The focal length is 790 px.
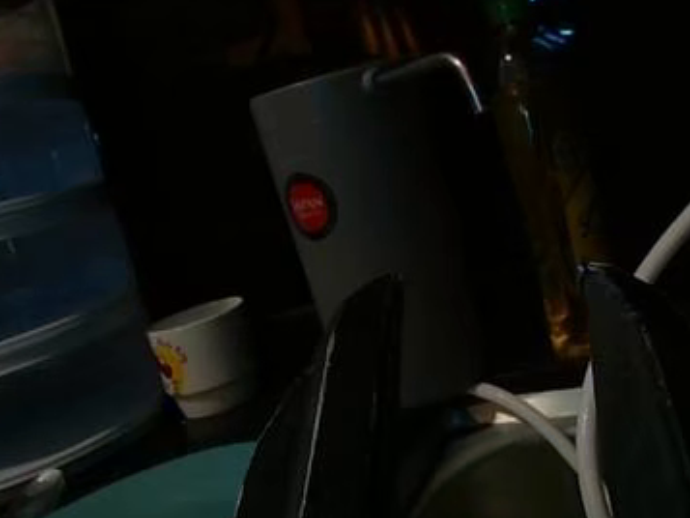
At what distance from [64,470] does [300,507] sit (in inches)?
24.87

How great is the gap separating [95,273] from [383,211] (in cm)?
30.9

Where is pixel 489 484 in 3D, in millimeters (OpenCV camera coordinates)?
(98, 150, 528)

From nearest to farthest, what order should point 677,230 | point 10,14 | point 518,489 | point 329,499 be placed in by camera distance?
point 329,499 < point 677,230 < point 518,489 < point 10,14

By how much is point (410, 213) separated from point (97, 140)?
349 millimetres

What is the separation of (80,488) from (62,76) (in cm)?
34.0

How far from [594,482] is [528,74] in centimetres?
28.8

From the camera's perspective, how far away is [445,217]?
0.555 m

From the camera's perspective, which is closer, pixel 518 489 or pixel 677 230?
pixel 677 230

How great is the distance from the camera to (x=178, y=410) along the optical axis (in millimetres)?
732

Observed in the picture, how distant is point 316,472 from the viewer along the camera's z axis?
0.240ft

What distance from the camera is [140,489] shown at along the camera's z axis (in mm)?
521

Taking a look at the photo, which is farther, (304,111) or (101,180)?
(101,180)

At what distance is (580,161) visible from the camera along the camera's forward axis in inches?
21.30

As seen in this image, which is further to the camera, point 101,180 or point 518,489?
point 101,180

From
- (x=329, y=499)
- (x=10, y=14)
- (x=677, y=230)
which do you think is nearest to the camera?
(x=329, y=499)

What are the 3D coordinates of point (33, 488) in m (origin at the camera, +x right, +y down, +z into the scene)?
(-0.220, 0.161, 0.598)

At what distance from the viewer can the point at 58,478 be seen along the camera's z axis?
23.57 inches

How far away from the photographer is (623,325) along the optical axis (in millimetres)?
90

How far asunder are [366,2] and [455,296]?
10.45 inches

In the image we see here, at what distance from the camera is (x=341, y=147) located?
1.725 ft

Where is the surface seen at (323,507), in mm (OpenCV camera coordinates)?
(-2, 21, 70)

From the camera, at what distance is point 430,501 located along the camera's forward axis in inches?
19.87
